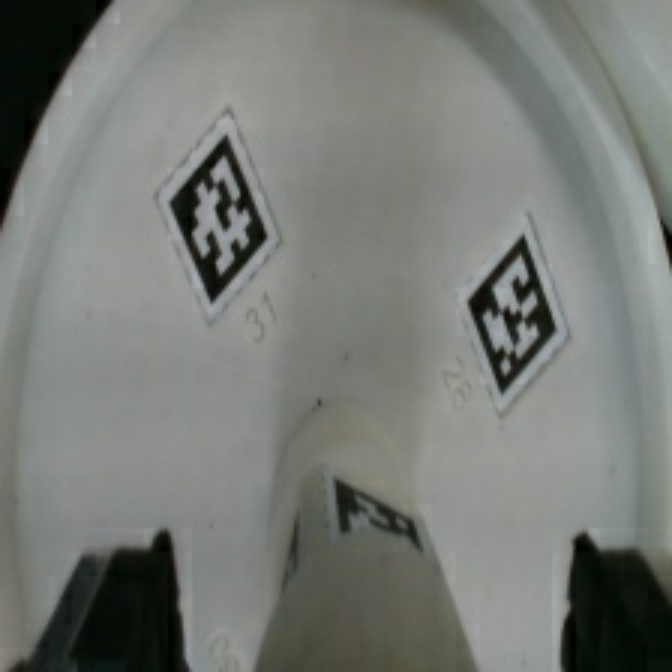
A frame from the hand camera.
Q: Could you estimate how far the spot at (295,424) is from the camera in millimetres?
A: 144mm
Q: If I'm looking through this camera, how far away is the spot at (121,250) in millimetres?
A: 135mm
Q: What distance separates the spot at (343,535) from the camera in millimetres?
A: 88mm
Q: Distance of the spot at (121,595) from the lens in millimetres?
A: 72mm
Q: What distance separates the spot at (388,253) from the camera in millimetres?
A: 141mm
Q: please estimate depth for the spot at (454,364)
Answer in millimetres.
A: 145mm
